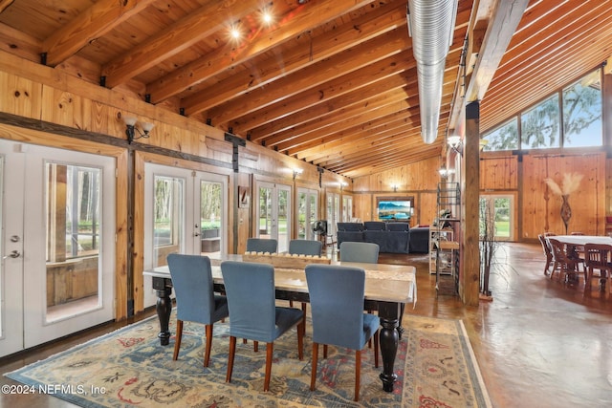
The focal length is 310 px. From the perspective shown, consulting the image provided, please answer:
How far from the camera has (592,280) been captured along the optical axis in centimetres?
548

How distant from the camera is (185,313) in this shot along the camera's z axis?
2.62 m

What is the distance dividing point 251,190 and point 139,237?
2.54m

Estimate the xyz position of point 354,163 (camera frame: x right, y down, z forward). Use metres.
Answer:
(1.65, -1.37, 10.73)

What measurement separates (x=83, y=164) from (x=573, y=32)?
7027mm

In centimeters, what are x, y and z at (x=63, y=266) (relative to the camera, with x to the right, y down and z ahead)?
(-244, 63, 316)

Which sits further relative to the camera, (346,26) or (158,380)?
(346,26)

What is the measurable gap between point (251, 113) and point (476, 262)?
4.21 m

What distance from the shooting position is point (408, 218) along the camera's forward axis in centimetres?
1269

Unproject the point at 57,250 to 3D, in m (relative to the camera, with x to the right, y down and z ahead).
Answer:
(-2.45, 0.46, 3.11)

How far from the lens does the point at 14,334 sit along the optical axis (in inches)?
106

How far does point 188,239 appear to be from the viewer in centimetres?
453

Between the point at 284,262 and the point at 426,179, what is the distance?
36.0 ft

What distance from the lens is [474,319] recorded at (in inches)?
142

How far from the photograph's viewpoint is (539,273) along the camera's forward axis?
5.88m

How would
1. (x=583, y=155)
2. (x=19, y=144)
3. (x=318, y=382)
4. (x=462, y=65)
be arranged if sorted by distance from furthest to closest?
(x=583, y=155) → (x=462, y=65) → (x=19, y=144) → (x=318, y=382)

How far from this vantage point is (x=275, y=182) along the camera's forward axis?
23.0 feet

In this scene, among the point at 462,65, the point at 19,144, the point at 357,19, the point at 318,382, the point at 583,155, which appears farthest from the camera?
the point at 583,155

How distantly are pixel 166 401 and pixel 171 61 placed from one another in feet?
11.2

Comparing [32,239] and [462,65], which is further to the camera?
[462,65]

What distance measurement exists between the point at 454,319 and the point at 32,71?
4.93 meters

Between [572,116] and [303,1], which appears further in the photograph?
[572,116]

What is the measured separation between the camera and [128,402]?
2049 millimetres
